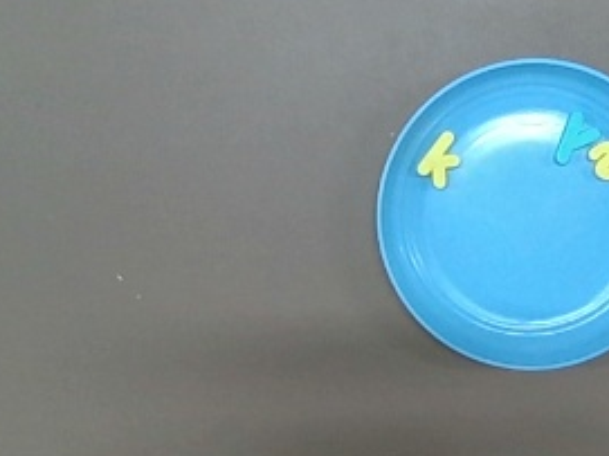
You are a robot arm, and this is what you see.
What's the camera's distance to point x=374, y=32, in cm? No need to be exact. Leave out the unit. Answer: 56
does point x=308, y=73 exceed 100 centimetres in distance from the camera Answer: No
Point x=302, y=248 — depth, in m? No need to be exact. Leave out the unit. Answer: 0.58
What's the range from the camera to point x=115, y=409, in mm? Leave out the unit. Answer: 611
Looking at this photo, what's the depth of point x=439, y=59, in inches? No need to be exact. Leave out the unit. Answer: 22
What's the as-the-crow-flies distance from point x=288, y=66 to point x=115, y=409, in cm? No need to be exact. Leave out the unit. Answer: 26
